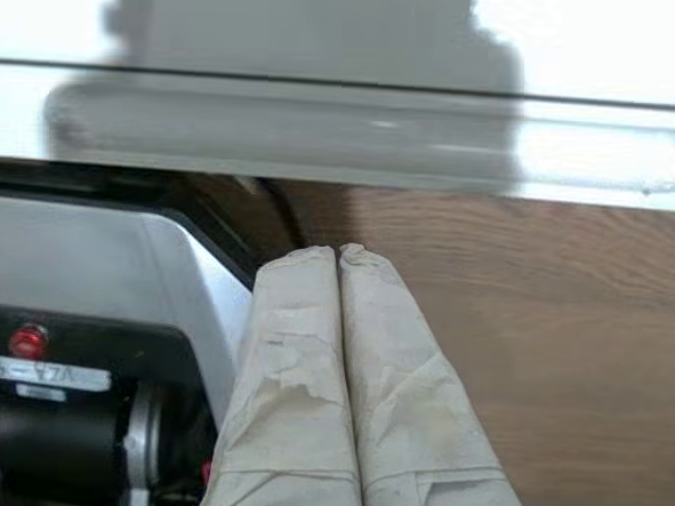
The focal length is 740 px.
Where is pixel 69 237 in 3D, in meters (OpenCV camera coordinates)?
(-0.188, -0.011, 0.506)

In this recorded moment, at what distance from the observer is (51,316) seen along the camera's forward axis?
0.531m

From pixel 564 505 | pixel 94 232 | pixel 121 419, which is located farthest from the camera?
pixel 564 505

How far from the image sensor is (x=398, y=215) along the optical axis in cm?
73.2

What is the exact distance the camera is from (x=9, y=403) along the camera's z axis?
24.51 inches

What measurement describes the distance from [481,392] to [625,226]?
224 mm

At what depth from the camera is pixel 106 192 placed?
51.6 cm

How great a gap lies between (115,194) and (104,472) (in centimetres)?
26.4

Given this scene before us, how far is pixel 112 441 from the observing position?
617mm

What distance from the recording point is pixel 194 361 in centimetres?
53.6

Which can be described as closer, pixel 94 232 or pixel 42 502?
pixel 94 232

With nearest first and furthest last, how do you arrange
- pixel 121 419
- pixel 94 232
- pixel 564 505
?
pixel 94 232
pixel 121 419
pixel 564 505

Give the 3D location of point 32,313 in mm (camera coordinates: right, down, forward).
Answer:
(-227, 45, 532)

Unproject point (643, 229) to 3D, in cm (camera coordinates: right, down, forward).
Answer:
(28.5, -2.1, 72.2)

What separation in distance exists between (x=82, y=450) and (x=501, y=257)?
435mm

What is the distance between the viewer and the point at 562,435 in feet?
2.672

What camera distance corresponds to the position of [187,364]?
53.7cm

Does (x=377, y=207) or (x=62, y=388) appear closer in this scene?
(x=62, y=388)

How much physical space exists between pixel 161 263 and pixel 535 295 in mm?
403

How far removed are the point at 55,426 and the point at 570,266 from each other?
505 millimetres

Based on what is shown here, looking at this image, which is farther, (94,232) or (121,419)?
(121,419)

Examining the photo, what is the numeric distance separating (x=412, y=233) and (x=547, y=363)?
0.660 ft

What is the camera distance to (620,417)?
79.5 cm
